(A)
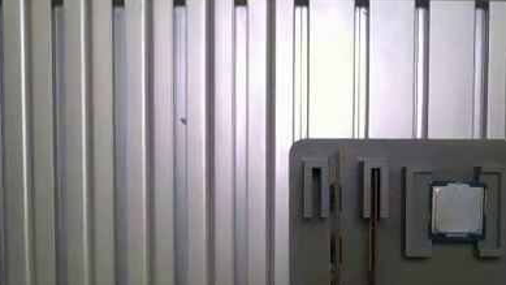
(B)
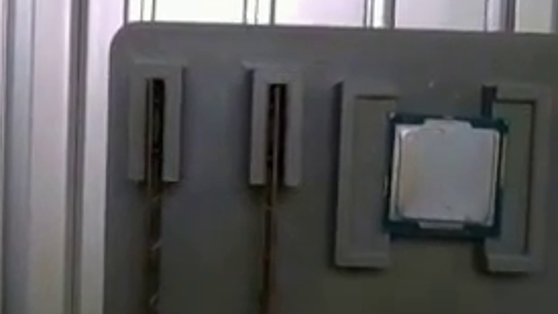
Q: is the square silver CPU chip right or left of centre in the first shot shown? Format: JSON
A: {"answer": "right"}
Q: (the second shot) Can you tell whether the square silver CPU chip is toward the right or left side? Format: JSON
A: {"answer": "right"}
